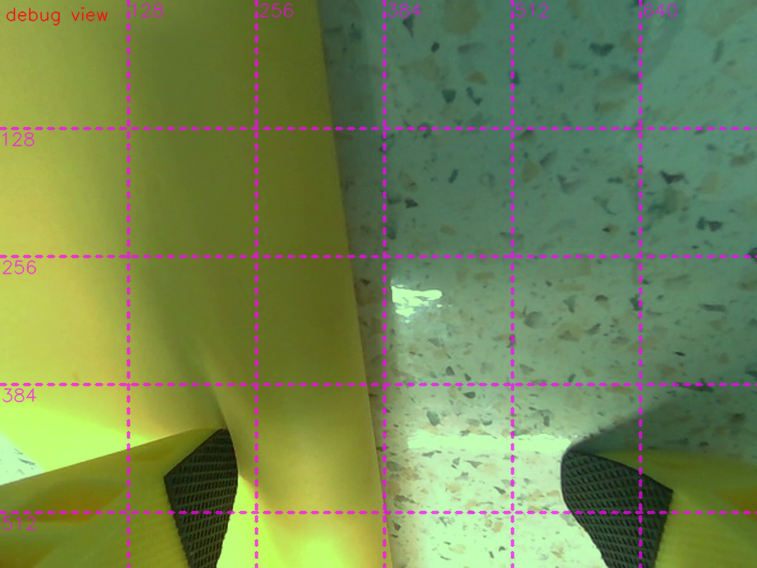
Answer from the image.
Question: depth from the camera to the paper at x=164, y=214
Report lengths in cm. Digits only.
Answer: 7.4

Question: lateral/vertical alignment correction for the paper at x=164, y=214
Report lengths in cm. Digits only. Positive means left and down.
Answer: [+3.8, -4.7]

